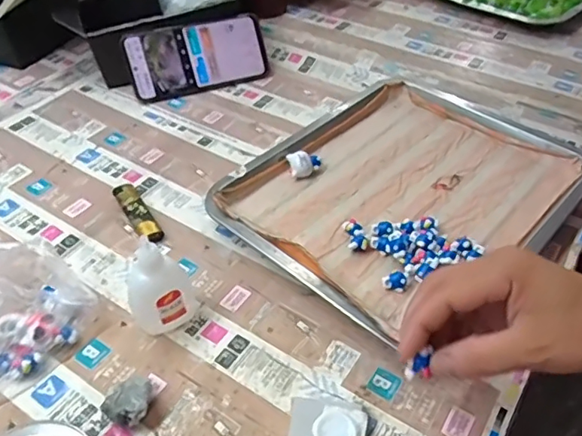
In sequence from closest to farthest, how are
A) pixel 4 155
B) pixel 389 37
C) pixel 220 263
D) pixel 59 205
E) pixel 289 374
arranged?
pixel 289 374, pixel 220 263, pixel 59 205, pixel 4 155, pixel 389 37

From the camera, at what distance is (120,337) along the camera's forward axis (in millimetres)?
406

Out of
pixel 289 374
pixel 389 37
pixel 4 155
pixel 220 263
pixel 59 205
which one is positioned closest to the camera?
pixel 289 374

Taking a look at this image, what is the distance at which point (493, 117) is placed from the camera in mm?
556

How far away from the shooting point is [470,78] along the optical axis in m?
0.598

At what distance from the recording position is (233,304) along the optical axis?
16.87 inches

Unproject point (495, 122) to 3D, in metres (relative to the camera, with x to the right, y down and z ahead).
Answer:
(0.216, -0.101, 0.552)

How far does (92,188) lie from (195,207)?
0.106 metres

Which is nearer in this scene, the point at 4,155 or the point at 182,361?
the point at 182,361

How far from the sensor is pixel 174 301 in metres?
0.396

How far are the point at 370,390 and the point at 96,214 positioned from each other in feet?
0.981

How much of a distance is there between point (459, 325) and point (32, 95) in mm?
557

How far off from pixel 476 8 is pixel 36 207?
1.900 feet

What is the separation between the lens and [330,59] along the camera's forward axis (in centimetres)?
66.4

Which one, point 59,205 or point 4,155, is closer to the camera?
point 59,205

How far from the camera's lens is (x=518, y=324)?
281 mm

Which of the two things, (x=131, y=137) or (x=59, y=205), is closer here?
(x=59, y=205)

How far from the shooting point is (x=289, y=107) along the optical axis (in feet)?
2.027

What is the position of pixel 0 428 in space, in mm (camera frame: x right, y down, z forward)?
(-191, 138, 360)

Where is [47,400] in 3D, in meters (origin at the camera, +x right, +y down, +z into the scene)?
(-0.166, 0.125, 0.372)

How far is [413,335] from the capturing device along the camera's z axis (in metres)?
0.298

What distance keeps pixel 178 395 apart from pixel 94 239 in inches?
6.97

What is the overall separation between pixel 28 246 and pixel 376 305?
0.269 meters
